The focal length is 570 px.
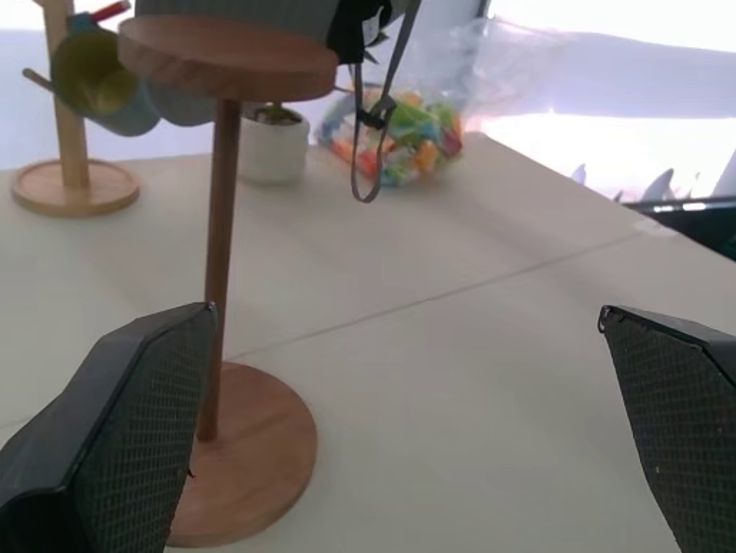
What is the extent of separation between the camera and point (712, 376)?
0.073 meters

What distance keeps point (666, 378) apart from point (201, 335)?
7.3 cm

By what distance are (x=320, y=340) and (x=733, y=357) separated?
0.406 meters

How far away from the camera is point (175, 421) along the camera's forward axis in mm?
81

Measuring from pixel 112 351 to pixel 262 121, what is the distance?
0.647 meters

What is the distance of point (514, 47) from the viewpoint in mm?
843

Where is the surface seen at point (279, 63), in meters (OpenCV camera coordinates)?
(-0.034, -0.082, 0.218)

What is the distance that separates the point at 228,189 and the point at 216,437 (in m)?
0.188

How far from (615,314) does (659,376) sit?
13 millimetres

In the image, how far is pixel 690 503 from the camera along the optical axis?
3.05 inches

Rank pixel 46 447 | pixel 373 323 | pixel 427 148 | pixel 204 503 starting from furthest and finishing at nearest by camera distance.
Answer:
pixel 427 148 → pixel 373 323 → pixel 204 503 → pixel 46 447

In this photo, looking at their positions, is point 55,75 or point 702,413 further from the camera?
point 55,75

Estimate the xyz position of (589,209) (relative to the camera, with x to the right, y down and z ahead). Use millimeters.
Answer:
(321, -97, 825)

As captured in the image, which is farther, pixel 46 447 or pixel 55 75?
pixel 55 75

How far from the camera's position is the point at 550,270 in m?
0.639

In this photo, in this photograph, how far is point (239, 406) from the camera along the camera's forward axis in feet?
1.263

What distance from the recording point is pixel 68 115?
560 millimetres

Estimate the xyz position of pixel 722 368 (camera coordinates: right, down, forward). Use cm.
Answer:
(4.5, 1.2, 7.2)

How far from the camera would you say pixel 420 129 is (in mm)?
762

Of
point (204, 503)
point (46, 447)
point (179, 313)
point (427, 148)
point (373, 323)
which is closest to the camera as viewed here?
point (46, 447)

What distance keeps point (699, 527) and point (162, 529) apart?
0.238 feet

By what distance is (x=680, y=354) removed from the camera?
8.0 centimetres

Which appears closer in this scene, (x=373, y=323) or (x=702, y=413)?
(x=702, y=413)
